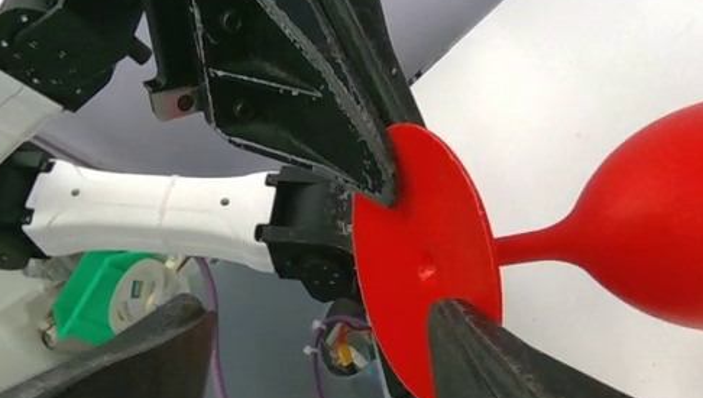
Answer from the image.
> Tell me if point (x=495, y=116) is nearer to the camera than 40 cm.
no
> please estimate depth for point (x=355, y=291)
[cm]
~48.2 cm
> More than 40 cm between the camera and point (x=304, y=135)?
no
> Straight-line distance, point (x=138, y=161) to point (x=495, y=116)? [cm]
~43.6 cm
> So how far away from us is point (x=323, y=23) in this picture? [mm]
~174 mm
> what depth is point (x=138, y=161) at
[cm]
~76.1 cm
